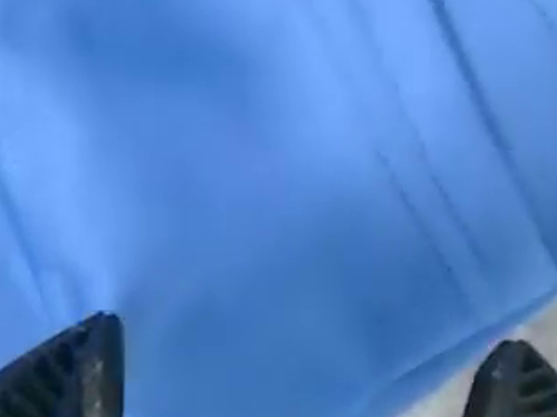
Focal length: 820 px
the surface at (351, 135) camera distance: 5.7 in
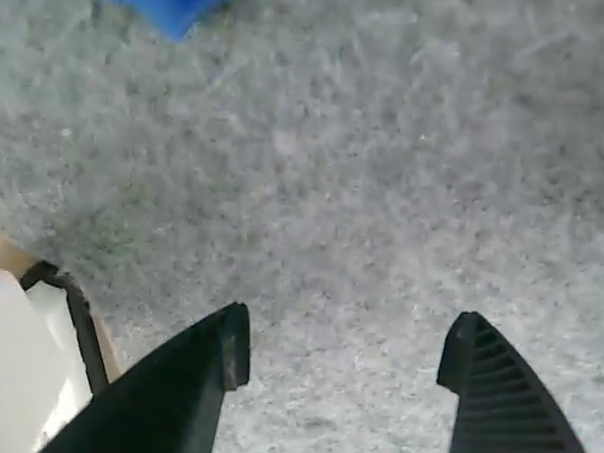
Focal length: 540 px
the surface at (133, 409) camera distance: 3.7 in
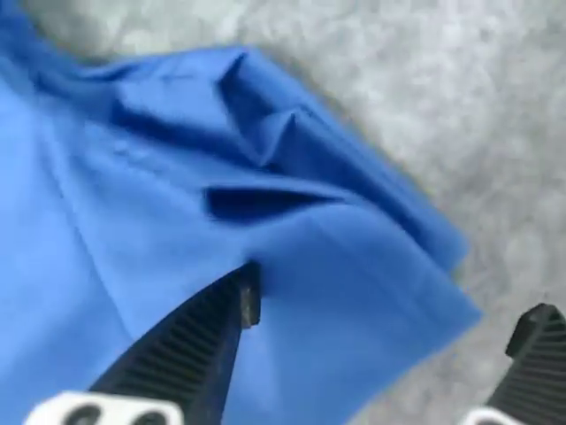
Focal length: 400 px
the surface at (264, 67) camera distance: 4.1 in
